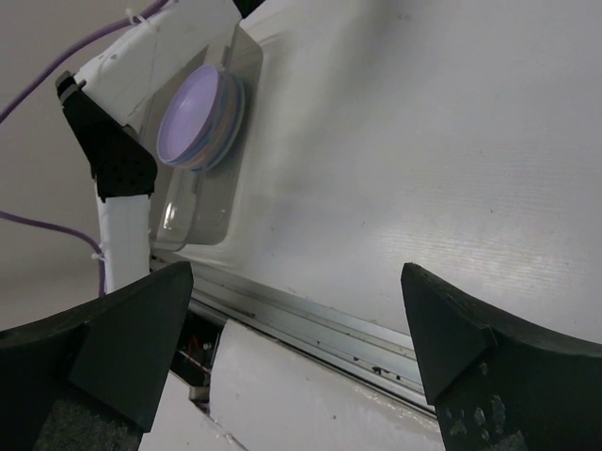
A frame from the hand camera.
Question: which one closer to camera, the point at (x=530, y=18) or the point at (x=347, y=121)?
A: the point at (x=530, y=18)
B: the point at (x=347, y=121)
Answer: A

Question: Now determine: the point at (x=322, y=234) or the point at (x=108, y=99), which is farther from the camera?
A: the point at (x=108, y=99)
B: the point at (x=322, y=234)
Answer: B

Question: please estimate depth for the point at (x=271, y=207)
A: 14.5 inches
B: 22.3 inches
Answer: B

